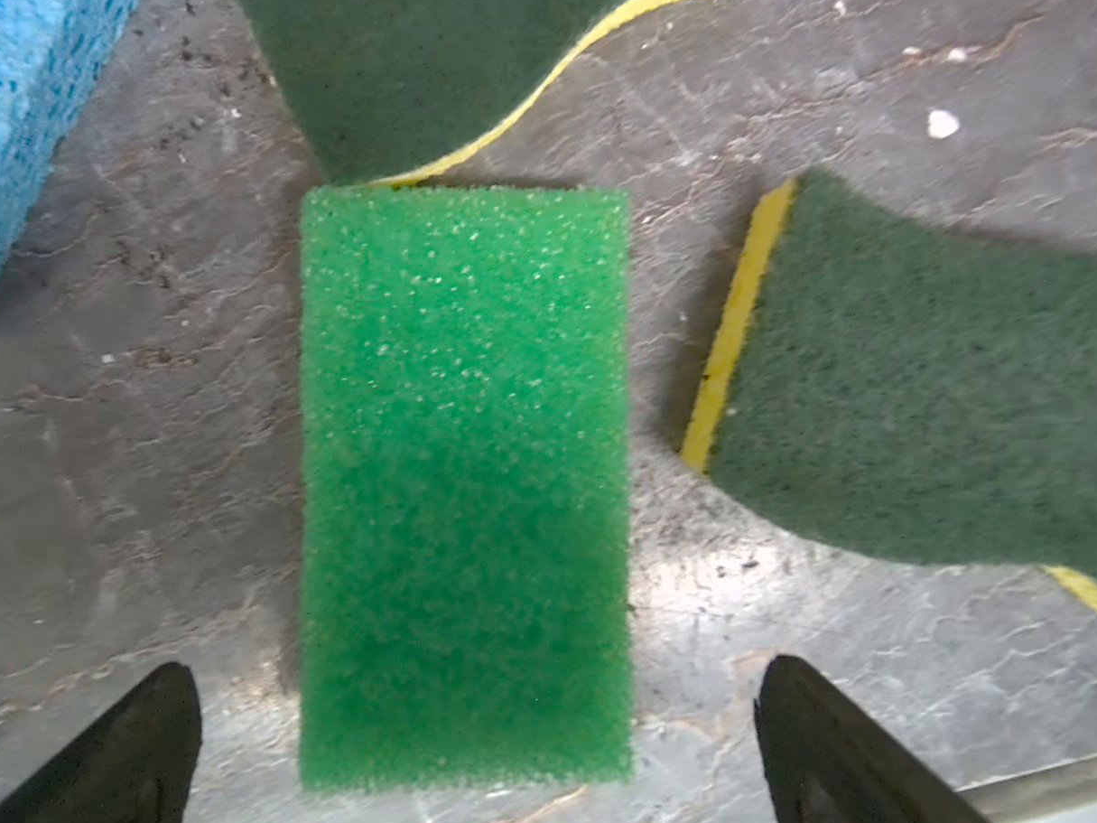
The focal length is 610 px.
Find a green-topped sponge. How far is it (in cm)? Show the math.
Position in the image: (465, 641)
Edges: (306, 488), (627, 489)
Span in pixels = sqrt((627 - 306)^2 + (489 - 488)^2) = 321 px
Physical span ≈ 6.5 cm
Distance = focal length * physical span / span in pixels = 610 * 6.5 / 321 = 12.4 cm
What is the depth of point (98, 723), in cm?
7.9
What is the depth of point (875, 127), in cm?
15.2
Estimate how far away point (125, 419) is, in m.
0.14
